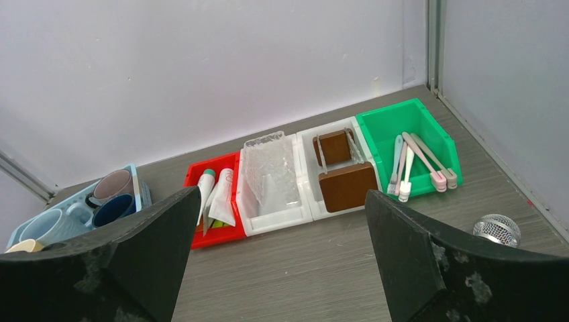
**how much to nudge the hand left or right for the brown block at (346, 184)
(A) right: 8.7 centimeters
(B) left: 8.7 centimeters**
(A)

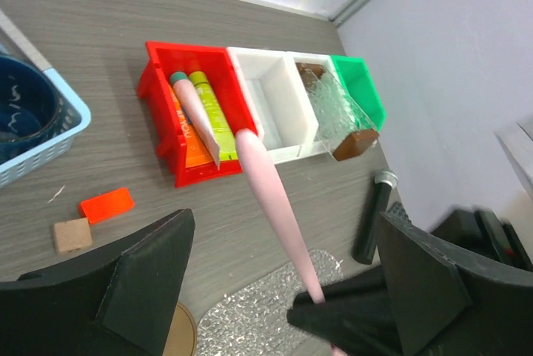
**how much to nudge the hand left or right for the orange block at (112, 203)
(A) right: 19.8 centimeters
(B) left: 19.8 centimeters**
(B)

